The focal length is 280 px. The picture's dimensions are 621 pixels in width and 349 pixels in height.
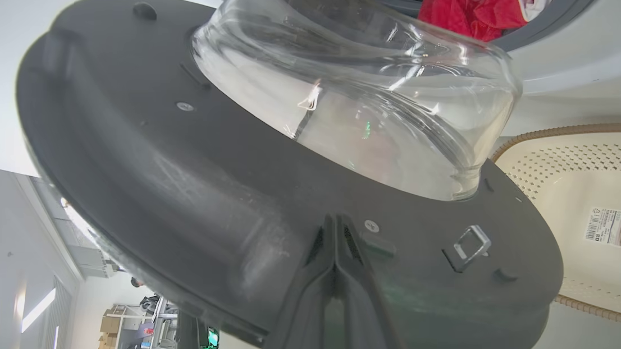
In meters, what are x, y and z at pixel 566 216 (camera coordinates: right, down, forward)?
(0.380, 0.062, 0.376)

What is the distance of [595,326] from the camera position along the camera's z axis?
0.40 meters

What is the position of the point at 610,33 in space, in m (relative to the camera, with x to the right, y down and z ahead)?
(0.308, -0.146, 0.262)

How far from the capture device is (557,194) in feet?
1.26

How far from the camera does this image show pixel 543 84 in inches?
14.87

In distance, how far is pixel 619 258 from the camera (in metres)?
0.37

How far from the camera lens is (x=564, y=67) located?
1.100 ft

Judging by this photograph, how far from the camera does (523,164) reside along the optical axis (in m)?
0.41

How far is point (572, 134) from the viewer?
357mm

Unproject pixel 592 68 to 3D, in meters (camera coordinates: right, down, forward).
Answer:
(0.343, -0.131, 0.315)

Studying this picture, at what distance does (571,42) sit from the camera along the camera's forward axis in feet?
0.98

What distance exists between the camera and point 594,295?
317mm
